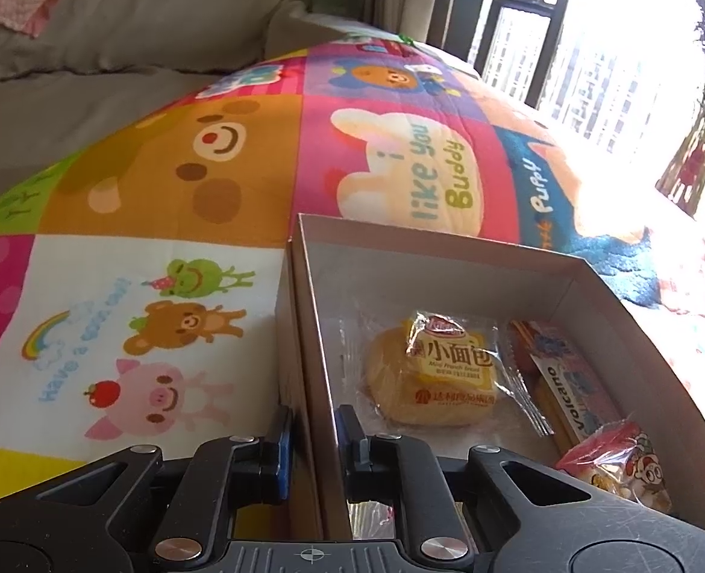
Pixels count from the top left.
- Hey, which is nearer the camera, the point at [564, 325] or the point at [96, 35]?
A: the point at [564, 325]
B: the point at [96, 35]
- A
- What's the depth to the point at [543, 118]?
A: 11 inches
B: 21 inches
- B
- Check whether the distance from the camera to the point at [102, 435] is below 4.9 inches.
A: No
B: Yes
- A
- the point at [194, 56] vs the point at [30, 142], which is further away
A: the point at [194, 56]
B: the point at [30, 142]
- A
- Tell me the distance from the viewpoint to the point at [585, 406].
A: 17 inches
B: 2 inches
C: 4 inches
D: 9 inches
- D
